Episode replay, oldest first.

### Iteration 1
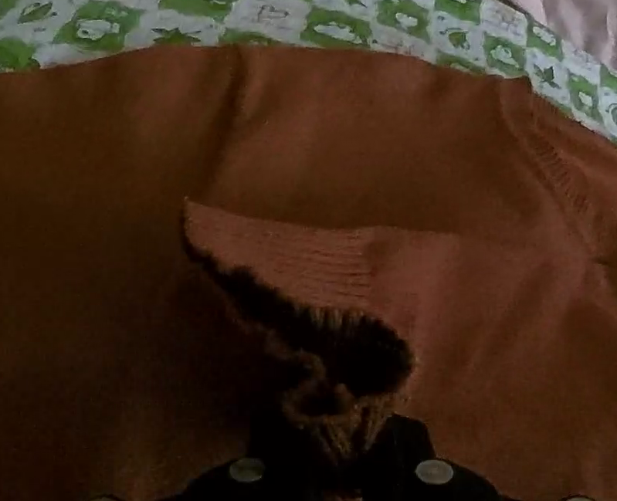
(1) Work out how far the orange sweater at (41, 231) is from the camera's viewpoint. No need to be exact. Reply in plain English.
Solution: From the viewpoint of this photo, the orange sweater at (41, 231) is 14 cm away.
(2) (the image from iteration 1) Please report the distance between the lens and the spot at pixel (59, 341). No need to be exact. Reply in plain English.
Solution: The depth at the spot at pixel (59, 341) is 13 cm.
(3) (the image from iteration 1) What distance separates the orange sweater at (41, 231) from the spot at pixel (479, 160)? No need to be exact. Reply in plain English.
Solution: Between the orange sweater at (41, 231) and the spot at pixel (479, 160), the distance is 19 cm.

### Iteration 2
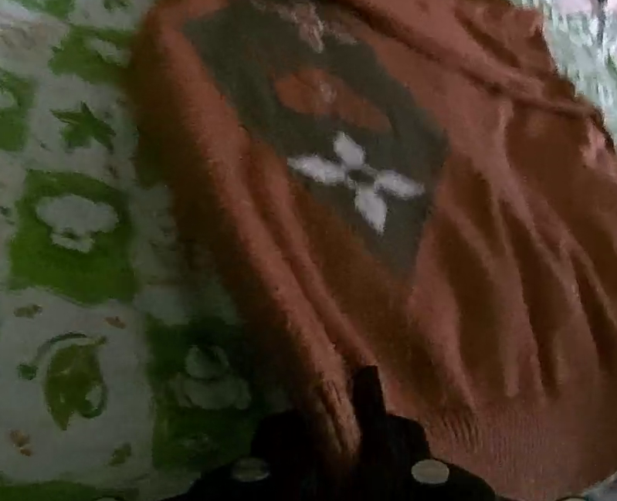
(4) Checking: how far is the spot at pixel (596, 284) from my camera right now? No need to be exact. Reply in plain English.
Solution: From the lens, the spot at pixel (596, 284) is about 26 cm away.
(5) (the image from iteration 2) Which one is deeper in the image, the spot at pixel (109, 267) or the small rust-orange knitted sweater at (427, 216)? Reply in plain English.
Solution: Between the small rust-orange knitted sweater at (427, 216) and the spot at pixel (109, 267), the more distant from the lens is the small rust-orange knitted sweater at (427, 216).
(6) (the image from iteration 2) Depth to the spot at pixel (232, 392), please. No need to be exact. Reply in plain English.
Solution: The spot at pixel (232, 392) sits 13 cm from the camera.
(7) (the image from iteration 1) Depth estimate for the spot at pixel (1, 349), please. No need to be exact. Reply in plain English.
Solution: The spot at pixel (1, 349) sits 12 cm from the camera.
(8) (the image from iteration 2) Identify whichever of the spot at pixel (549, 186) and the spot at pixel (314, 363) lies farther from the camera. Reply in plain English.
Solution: For the spot at pixel (549, 186) versus the spot at pixel (314, 363), the deeper object is the spot at pixel (549, 186).
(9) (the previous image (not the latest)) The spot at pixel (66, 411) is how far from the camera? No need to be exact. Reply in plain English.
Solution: The camera sees the spot at pixel (66, 411) at a depth of 12 cm.
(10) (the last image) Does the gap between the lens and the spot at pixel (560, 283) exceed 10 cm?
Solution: Yes
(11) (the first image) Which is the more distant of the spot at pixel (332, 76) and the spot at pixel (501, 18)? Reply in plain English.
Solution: Of the two, the spot at pixel (332, 76) and the spot at pixel (501, 18), the farther is the spot at pixel (501, 18).
